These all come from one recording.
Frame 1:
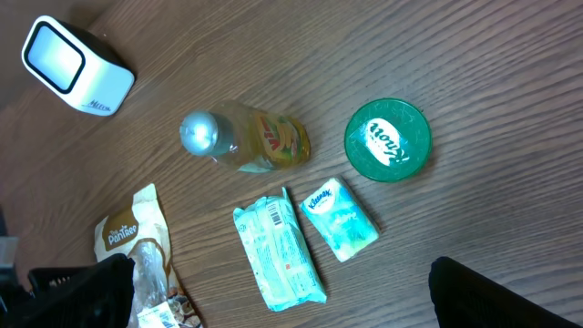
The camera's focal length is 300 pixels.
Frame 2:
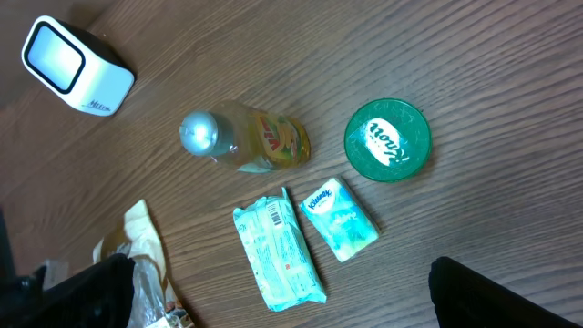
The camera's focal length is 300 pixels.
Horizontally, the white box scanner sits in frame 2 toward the left.
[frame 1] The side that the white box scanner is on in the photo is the left.
